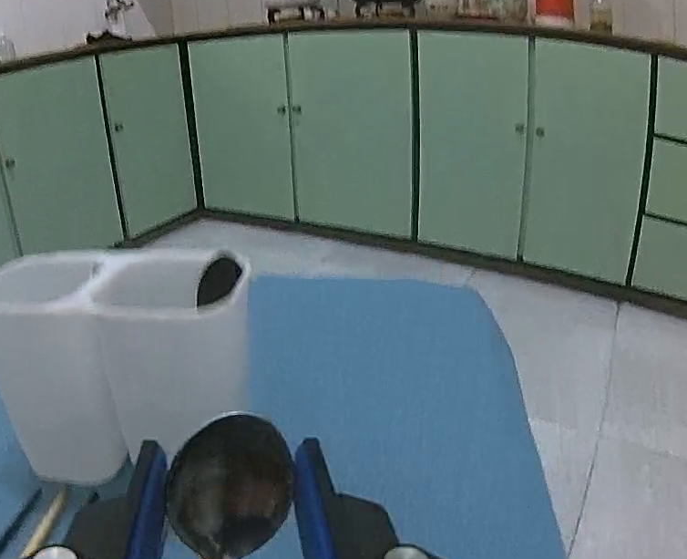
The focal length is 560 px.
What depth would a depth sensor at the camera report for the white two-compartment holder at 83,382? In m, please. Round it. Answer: around 0.3 m
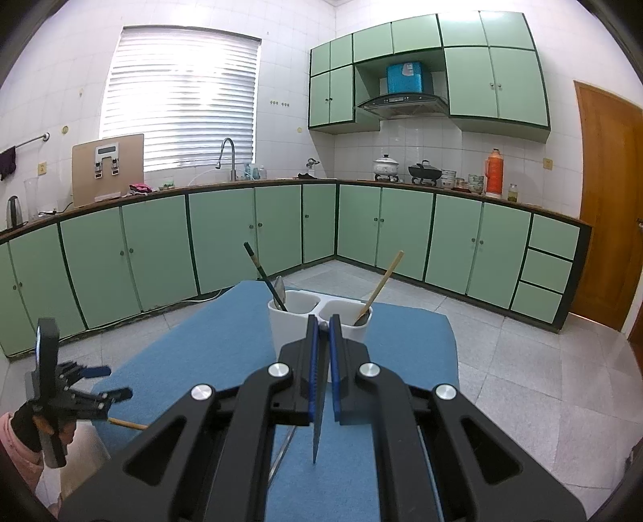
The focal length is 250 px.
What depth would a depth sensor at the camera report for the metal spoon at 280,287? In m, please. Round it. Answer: around 0.4 m
